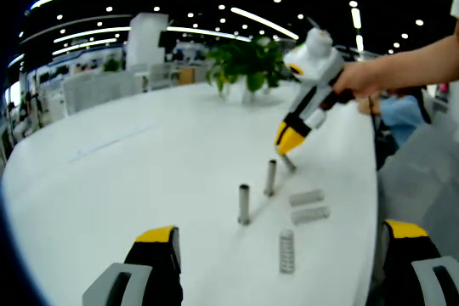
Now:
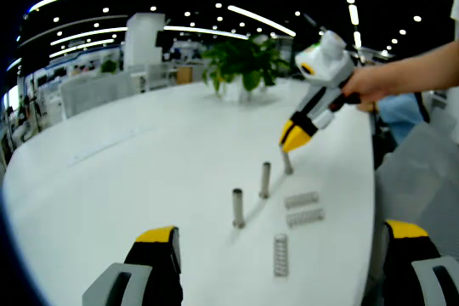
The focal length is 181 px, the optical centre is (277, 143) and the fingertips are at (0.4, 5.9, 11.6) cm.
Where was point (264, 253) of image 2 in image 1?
[269, 251]
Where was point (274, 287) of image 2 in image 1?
[279, 285]
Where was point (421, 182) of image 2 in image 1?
[422, 183]
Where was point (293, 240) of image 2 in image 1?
[299, 238]
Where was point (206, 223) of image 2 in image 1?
[210, 220]
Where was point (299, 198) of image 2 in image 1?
[304, 196]
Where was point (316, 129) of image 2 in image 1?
[310, 129]
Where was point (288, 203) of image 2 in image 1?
[293, 201]
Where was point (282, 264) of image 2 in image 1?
[288, 261]
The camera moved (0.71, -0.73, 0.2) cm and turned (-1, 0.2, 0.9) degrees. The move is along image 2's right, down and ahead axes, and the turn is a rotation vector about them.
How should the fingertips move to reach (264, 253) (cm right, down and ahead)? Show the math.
Same point in image 1: (269, 251)
Lens distortion: too large to triangulate
Depth by eye ≈ 17.8 cm
Right of the camera ≈ -1.5 cm
Down from the camera ≈ 12.6 cm
From the fingertips = (right, down, depth) - fingertips = (-1.5, 12.6, 17.8) - (0.4, 5.9, 11.6) = (-1.9, 6.7, 6.2) cm
Would the fingertips close on that exact spot? no
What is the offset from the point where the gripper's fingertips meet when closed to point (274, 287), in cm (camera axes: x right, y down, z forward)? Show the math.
Same point in image 1: (279, 285)
Lens distortion: too large to triangulate
Depth by eye ≈ 13.9 cm
Right of the camera ≈ -0.4 cm
Down from the camera ≈ 14.5 cm
From the fingertips = (right, down, depth) - fingertips = (-0.4, 14.5, 13.9) - (0.4, 5.9, 11.6) = (-0.8, 8.6, 2.3) cm
Would the fingertips close on that exact spot? no
